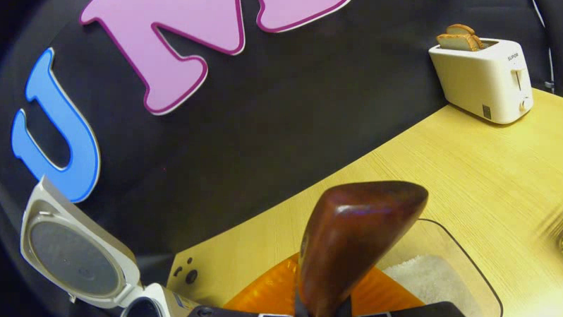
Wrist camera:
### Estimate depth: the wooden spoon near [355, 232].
I'd estimate 5.6 cm.

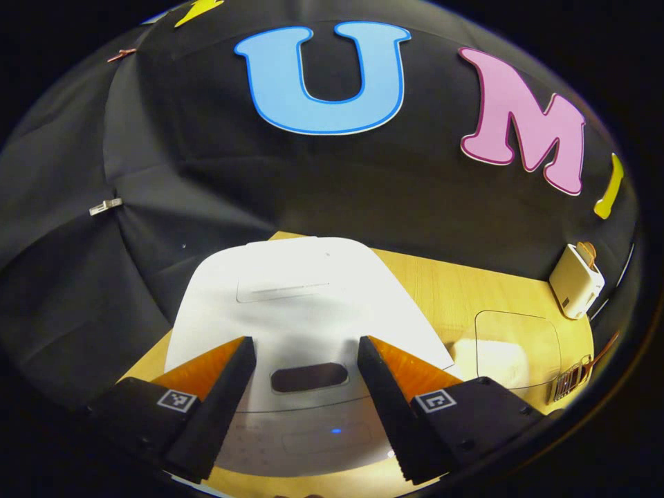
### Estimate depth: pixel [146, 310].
I'd estimate 52.0 cm.

